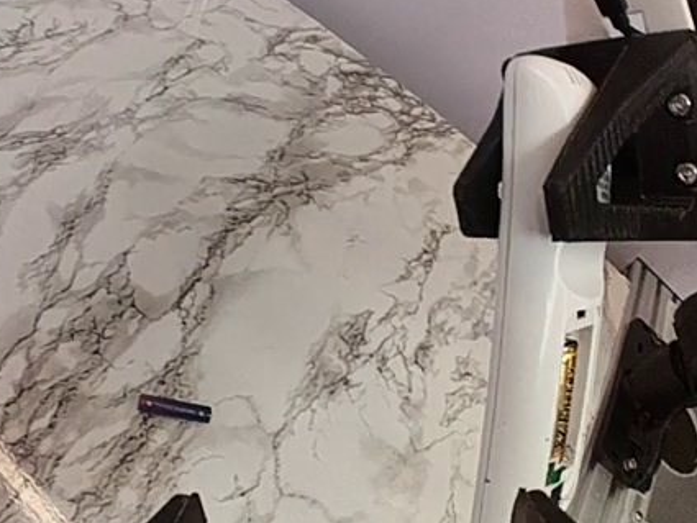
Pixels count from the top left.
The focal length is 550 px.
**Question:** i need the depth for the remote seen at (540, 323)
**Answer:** Close to 4.9 in.

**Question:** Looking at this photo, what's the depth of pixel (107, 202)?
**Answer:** Estimated at 14.7 in.

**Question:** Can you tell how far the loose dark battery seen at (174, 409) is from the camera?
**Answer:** Depth: 11.9 in.

